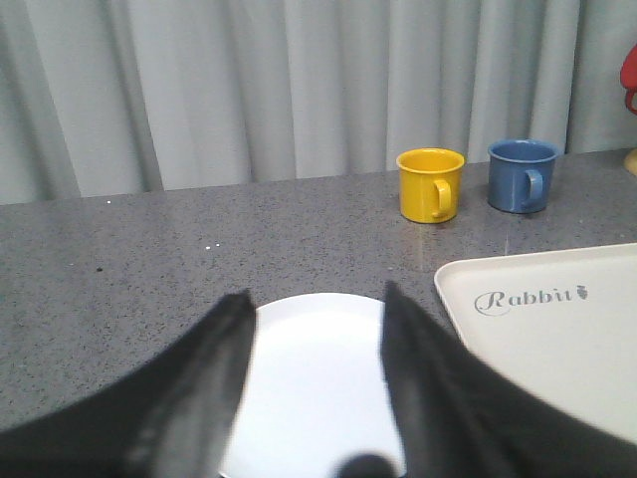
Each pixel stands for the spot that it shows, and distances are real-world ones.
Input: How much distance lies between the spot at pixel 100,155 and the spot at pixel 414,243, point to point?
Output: That's roughly 46.0 centimeters.
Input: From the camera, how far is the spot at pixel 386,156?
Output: 73.9 centimeters or so.
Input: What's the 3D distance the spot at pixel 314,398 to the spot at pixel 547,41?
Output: I'd say 59.2 centimeters.
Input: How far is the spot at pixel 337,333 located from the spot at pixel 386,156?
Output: ~38.6 centimeters
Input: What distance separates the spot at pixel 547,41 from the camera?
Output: The spot at pixel 547,41 sits about 68.2 centimeters away.
